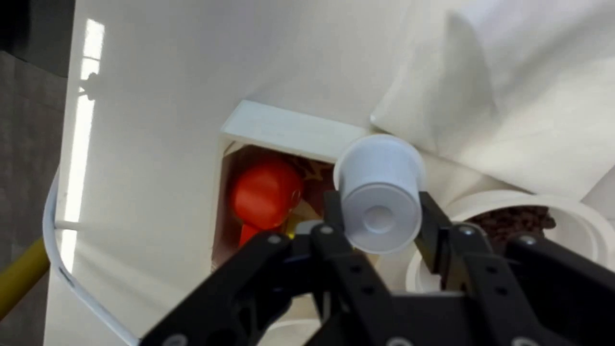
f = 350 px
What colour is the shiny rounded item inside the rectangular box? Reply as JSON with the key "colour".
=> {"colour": "red"}
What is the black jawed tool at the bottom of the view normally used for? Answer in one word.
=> Gripping
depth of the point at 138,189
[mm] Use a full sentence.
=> The distance from the camera to the point at 138,189 comes out to 327 mm.
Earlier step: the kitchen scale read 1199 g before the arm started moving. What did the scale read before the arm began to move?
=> The scale read 1199 g.
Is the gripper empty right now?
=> No, it isn't.
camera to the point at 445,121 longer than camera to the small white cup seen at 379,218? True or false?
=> true
